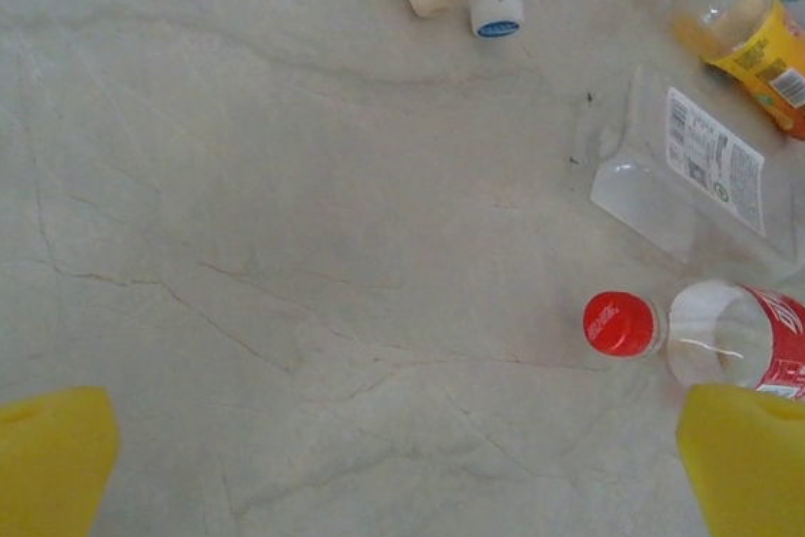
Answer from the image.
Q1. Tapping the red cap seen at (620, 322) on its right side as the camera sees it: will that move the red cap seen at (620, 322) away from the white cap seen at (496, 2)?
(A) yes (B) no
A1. (B) no

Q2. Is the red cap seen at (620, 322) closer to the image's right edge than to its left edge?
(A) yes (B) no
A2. (A) yes

